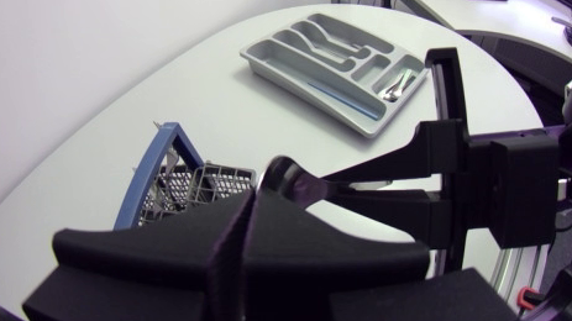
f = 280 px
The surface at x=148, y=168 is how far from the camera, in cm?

Maybe 21.7cm.

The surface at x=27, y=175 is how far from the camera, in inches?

About 19.2in from the camera.

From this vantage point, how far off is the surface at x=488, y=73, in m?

Its depth is about 0.583m.

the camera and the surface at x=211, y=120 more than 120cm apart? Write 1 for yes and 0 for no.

0

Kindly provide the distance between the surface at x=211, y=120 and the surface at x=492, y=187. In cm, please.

51.6cm or so.

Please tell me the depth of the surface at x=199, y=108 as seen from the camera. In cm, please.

Depth: 57.8cm.

